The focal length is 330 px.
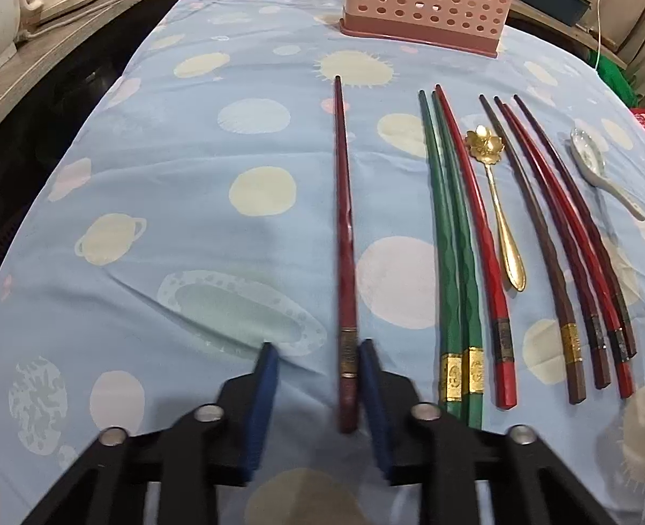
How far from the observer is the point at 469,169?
0.587 ft

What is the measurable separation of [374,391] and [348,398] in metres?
0.03

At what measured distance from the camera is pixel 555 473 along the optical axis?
0.05m

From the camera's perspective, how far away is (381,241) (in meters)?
0.15

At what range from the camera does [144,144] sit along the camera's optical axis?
188 mm

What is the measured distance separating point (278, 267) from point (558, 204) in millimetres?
182

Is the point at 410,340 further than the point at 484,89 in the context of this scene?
No

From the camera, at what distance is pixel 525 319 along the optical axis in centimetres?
13.7

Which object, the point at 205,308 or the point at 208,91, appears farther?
the point at 208,91

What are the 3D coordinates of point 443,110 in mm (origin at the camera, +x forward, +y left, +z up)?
(216, -91, 113)

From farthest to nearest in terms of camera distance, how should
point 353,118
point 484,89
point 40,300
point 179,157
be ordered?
point 484,89
point 353,118
point 179,157
point 40,300

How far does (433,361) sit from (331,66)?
0.24 m

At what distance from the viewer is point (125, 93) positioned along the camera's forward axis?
22.8 cm

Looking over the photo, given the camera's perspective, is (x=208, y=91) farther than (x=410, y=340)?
Yes

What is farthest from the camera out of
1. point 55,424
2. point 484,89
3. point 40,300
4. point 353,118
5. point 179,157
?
point 484,89

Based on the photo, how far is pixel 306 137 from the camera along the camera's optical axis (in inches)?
7.52

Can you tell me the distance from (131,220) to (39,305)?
0.07 metres

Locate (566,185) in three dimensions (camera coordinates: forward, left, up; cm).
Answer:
(18.6, -17.7, 5.6)

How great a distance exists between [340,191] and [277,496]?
0.467 feet

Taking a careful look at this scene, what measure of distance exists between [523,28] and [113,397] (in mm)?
994

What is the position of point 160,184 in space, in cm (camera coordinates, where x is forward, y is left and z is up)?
(17.0, 9.3, 4.5)

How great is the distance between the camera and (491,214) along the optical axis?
16.8cm

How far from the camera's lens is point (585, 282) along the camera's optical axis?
0.468 ft
